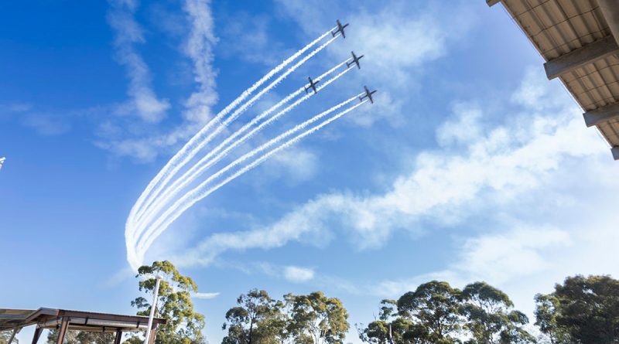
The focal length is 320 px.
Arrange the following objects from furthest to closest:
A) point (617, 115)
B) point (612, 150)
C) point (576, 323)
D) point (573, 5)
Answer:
point (576, 323) > point (612, 150) > point (617, 115) > point (573, 5)

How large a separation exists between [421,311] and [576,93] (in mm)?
36791

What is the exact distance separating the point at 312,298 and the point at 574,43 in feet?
132

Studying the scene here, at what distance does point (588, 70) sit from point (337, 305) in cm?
4018

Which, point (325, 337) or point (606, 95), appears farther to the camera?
point (325, 337)

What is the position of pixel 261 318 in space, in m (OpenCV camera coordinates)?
(-6.72, 20.44, 45.09)

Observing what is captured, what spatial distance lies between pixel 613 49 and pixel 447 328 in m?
37.3

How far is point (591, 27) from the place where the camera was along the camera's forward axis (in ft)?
18.8

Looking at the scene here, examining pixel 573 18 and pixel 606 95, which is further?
pixel 606 95

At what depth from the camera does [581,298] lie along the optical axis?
34.7 meters

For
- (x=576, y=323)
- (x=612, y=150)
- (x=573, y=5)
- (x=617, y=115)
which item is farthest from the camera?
(x=576, y=323)

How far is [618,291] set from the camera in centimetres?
3253

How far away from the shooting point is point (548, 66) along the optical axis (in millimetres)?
6367

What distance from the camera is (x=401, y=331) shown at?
36.9m

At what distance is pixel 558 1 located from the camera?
17.8 feet

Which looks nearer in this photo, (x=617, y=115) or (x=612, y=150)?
(x=617, y=115)

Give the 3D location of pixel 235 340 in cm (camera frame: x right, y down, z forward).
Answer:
(-1045, 2385, 4588)

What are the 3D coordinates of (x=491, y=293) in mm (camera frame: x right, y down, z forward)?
(21276, 14184, 37875)

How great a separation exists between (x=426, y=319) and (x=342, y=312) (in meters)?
10.3

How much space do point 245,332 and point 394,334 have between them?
68.3 ft

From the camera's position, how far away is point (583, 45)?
6027 mm

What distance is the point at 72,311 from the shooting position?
42.8 ft

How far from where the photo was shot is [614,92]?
670 cm
